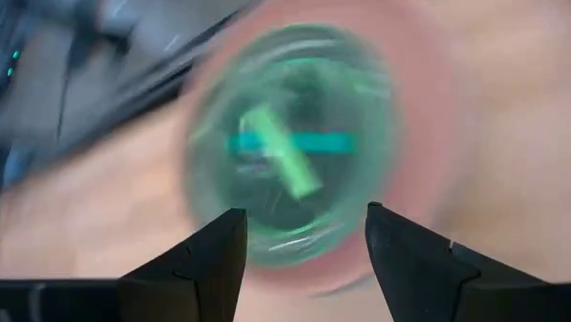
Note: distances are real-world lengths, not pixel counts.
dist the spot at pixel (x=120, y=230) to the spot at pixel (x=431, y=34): 359 mm
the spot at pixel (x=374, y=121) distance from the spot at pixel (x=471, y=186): 66 mm
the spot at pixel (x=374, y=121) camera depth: 198 mm
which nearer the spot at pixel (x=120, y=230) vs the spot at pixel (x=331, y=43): the spot at pixel (x=331, y=43)
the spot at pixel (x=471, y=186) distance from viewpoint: 163 mm
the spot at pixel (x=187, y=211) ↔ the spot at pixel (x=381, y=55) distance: 213 mm
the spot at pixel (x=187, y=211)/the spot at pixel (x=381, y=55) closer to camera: the spot at pixel (x=381, y=55)
